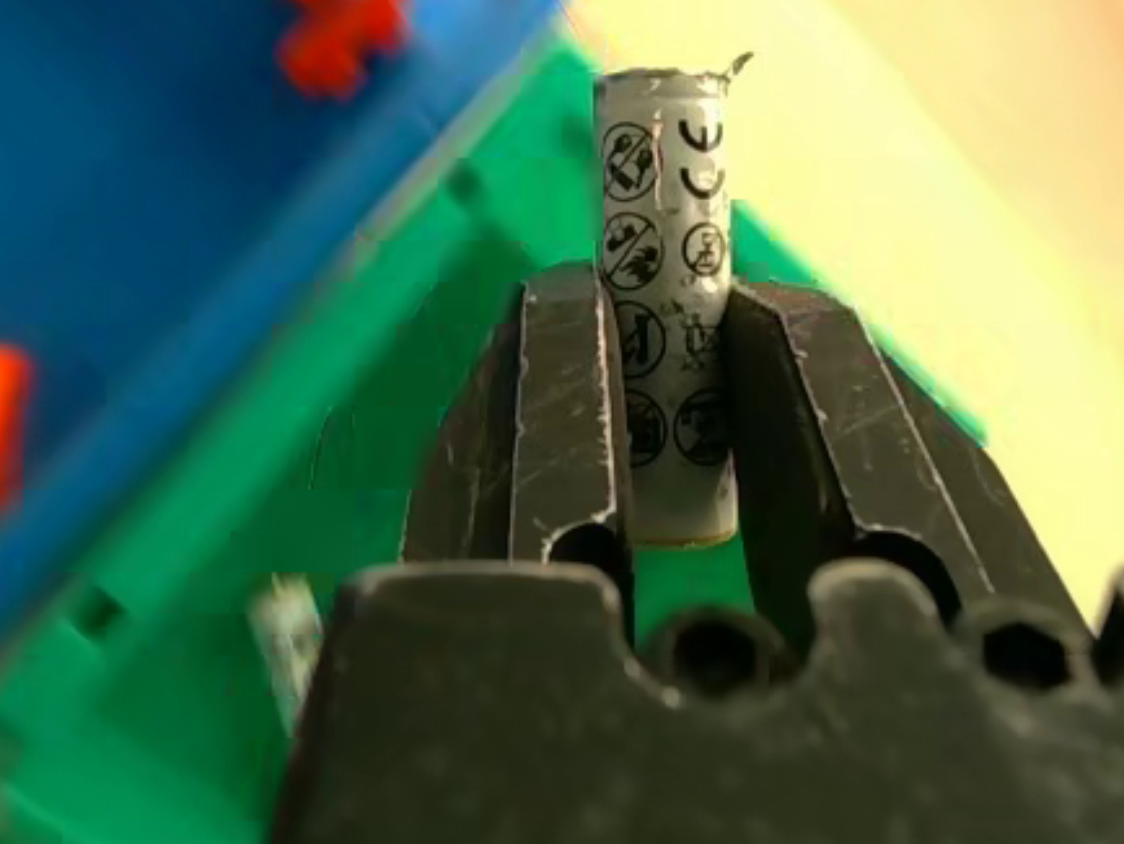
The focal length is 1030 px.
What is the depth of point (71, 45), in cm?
21.0
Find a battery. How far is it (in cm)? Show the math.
Pixel: (656, 216)
Edge pixels: (670, 68), (670, 544)
Size in the image = 544 - 68 = 476 px
True size ≈ 4.8 cm
Depth = focal length · true size / size in the image = 1030 · 4.8 / 476 = 10.4 cm
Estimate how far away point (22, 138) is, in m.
0.20
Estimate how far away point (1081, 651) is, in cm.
6.4
